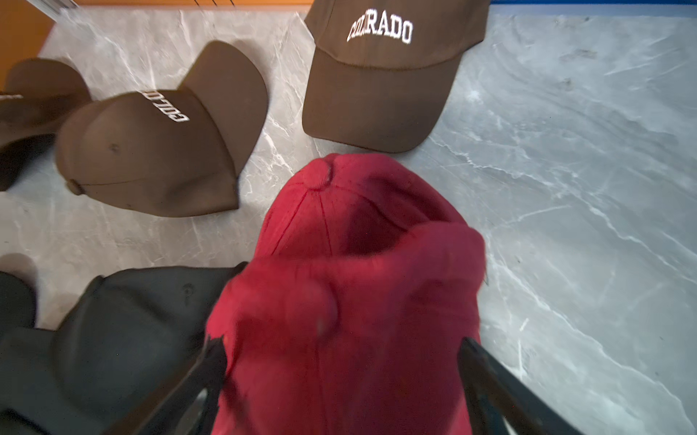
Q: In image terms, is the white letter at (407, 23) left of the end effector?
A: no
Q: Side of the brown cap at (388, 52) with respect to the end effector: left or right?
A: right
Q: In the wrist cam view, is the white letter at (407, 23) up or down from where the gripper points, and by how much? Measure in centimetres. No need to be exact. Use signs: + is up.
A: 13
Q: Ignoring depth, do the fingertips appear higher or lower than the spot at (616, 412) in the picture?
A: higher
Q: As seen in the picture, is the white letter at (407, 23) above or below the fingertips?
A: above
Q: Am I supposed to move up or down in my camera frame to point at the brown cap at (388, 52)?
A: up
